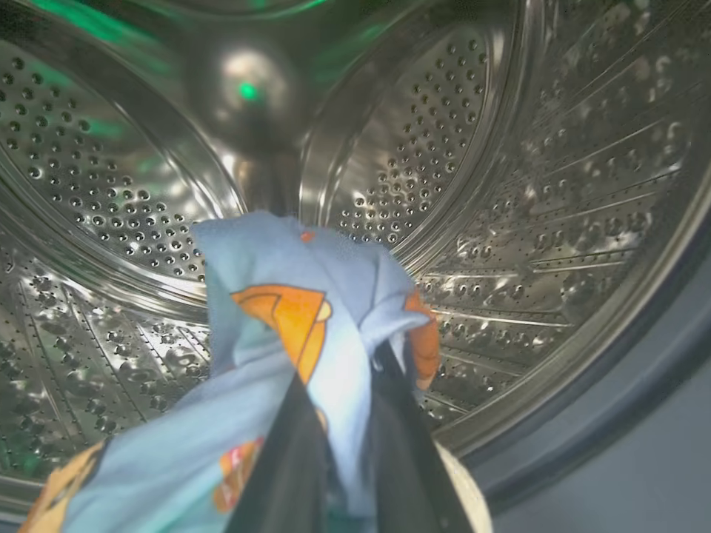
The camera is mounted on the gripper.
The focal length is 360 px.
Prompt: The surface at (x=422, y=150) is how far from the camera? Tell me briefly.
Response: The surface at (x=422, y=150) is at a depth of 37.6 cm.

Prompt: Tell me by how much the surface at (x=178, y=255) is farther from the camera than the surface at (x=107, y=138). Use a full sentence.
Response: The depth of the surface at (x=178, y=255) exceeds that of the surface at (x=107, y=138) by 5.6 cm.

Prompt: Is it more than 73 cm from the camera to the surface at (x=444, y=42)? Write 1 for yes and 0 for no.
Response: 0

